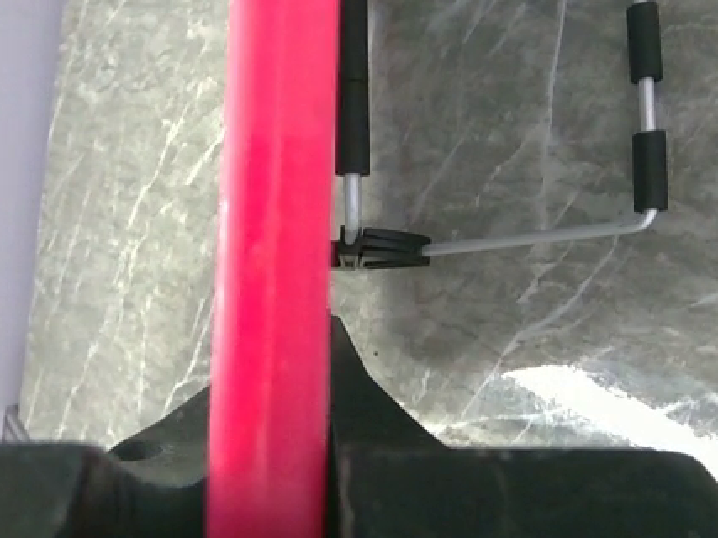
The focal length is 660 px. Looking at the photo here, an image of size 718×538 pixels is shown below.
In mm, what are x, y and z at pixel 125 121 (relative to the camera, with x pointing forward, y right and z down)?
(548, -198, -125)

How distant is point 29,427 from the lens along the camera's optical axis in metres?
0.741

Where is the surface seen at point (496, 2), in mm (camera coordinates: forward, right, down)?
(278, 58, -113)

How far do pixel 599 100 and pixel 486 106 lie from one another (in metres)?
0.051

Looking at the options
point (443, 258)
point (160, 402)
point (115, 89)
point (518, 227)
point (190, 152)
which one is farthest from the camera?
point (115, 89)

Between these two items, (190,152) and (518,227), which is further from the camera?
(190,152)

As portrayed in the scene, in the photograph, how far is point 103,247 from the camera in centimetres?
58.1

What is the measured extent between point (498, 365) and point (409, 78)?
140mm

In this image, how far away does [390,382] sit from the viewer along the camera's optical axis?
12.90 inches

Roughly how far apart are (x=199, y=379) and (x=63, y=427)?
288 millimetres

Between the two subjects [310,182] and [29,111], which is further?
[29,111]

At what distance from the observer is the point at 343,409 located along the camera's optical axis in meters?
0.092

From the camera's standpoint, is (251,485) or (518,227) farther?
(518,227)

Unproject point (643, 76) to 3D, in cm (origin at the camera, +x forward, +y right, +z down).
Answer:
(23.2, 9.9, -6.7)

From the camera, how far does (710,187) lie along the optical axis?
0.724 ft

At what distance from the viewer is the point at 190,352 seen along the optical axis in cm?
46.9

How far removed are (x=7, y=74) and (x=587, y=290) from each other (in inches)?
25.50

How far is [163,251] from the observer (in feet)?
1.635

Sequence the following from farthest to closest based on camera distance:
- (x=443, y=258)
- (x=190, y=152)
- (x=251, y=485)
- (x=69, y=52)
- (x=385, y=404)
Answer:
(x=69, y=52)
(x=190, y=152)
(x=443, y=258)
(x=385, y=404)
(x=251, y=485)

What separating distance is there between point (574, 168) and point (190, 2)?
331 mm

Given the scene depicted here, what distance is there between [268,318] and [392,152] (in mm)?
272

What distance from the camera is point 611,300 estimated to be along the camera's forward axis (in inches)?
9.69

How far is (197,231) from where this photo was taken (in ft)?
1.513
